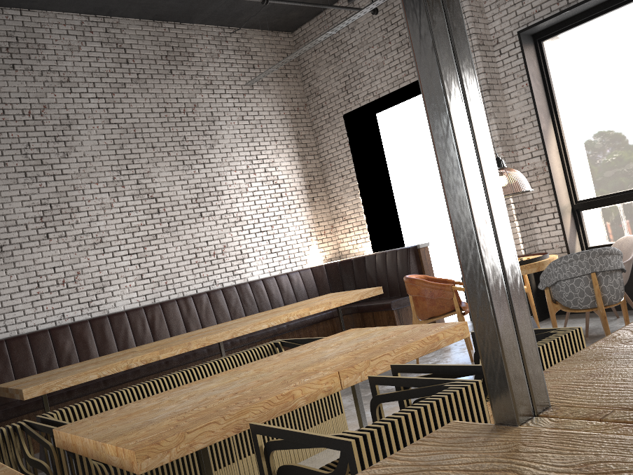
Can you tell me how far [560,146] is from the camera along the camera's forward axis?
7252 millimetres

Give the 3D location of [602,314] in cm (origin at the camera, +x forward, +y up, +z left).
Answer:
(465, -59, -216)

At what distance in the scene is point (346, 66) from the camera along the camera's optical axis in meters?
9.45

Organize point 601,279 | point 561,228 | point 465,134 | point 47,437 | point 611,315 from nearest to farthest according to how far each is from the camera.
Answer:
point 465,134, point 47,437, point 601,279, point 611,315, point 561,228

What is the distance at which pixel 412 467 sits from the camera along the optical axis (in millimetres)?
740

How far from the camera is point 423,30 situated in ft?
2.69

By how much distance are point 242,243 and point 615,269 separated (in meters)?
5.52

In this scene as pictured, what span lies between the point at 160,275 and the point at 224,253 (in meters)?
1.02

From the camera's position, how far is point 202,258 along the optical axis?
8.62 m

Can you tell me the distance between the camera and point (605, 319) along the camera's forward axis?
465 centimetres

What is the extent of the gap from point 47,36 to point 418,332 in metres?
6.53

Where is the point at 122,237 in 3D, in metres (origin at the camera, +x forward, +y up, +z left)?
(7.98, 0.00, 2.48)

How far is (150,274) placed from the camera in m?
8.13

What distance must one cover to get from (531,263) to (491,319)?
17.2ft

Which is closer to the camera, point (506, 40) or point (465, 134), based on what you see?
point (465, 134)

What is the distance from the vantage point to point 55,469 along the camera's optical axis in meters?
3.20

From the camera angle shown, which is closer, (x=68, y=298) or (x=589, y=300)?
(x=589, y=300)

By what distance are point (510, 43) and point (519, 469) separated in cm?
741

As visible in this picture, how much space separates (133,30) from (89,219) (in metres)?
2.73

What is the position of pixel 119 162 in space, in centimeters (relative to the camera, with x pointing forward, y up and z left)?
(811, 98, 256)

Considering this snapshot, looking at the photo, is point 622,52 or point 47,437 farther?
point 622,52

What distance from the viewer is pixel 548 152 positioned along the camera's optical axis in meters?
7.11

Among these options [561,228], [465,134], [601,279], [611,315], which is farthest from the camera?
[561,228]
